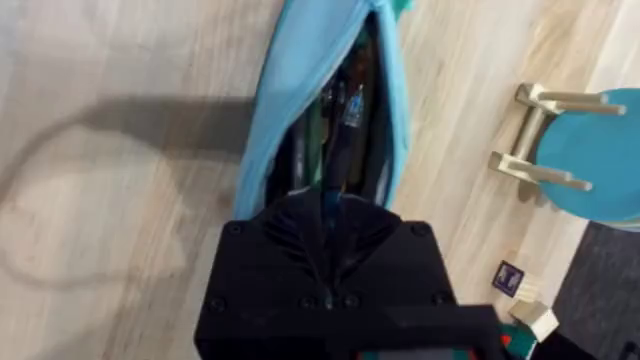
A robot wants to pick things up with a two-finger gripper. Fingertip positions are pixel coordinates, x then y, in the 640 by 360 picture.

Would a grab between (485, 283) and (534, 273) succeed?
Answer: Yes

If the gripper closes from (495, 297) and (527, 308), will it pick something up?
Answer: No

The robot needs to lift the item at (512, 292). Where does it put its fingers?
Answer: [[504, 305], [519, 247]]

